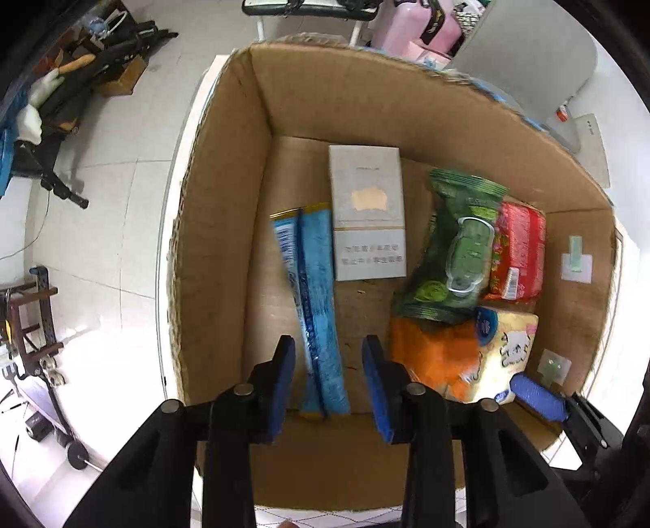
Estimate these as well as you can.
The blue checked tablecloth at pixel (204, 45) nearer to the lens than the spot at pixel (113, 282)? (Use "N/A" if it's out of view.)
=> N/A
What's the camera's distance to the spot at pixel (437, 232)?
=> The z-distance from the camera to the spot at pixel (437, 232) is 183 millimeters.
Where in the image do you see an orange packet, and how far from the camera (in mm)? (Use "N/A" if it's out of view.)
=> (430, 358), 164 millimeters
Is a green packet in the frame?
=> yes
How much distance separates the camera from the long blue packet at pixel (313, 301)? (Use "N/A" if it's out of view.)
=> From the look of it, the long blue packet at pixel (313, 301) is 178 millimeters from the camera.
